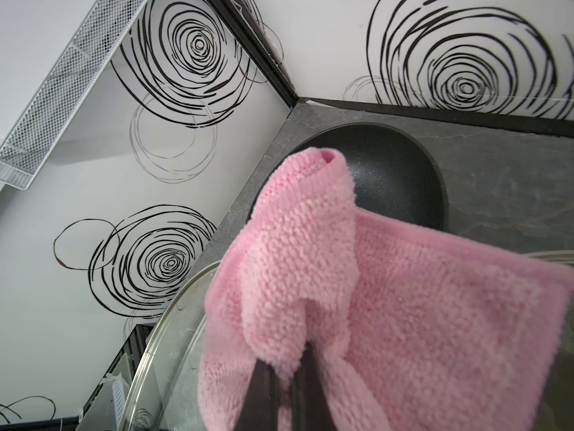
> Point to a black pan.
x=397, y=173
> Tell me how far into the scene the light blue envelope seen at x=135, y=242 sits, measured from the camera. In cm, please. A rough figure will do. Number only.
Not visible.
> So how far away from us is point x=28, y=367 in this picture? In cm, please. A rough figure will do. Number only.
56
